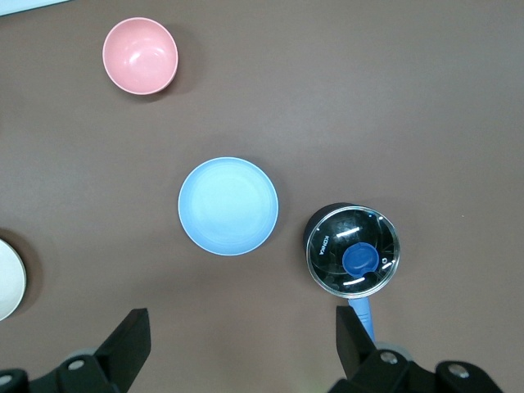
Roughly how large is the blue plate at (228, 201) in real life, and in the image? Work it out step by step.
Physical size ≈ 19.7 cm
Opposite edges: (178, 206), (277, 206)
Size in pixels = 277 − 178 = 99 px
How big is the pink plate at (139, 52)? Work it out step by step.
Physical size ≈ 13.6 cm
Opposite edges: (132, 18), (147, 93)
Size in pixels = √((147 − 132)² + (93 − 18)²) = 76 px
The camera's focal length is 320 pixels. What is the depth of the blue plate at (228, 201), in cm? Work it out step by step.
Distance = focal length × physical size ÷ size in pixels = 320 × 19.7 ÷ 99 = 63.7 cm
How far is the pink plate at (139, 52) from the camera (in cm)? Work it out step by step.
Distance = focal length × physical size ÷ size in pixels = 320 × 13.6 ÷ 76 = 57.3 cm
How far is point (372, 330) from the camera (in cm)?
66.0
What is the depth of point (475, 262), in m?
0.661
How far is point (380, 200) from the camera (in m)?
0.649
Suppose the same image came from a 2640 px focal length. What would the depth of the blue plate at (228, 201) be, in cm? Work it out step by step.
Distance = focal length × physical size ÷ size in pixels = 2640 × 19.7 ÷ 99 = 525.3 cm
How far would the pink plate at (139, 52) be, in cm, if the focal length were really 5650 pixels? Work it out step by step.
Distance = focal length × physical size ÷ size in pixels = 5650 × 13.6 ÷ 76 = 1011.1 cm
